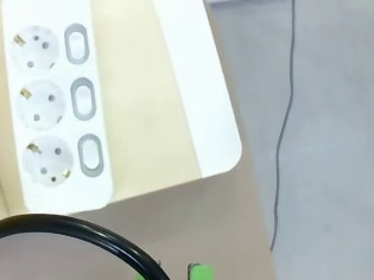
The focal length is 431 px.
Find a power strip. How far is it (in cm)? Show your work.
Position in the image: (57, 102)
Edge pixels: (11, 102), (101, 91)
Span in pixels = √((101 - 11)² + (102 - 91)²) = 91 px
Actual span ≈ 6.9 cm
Depth = focal length · actual span / span in pixels = 431 · 6.9 / 91 = 32.7 cm
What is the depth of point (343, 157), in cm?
137.9
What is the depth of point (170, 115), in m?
0.36
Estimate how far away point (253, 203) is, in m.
0.42
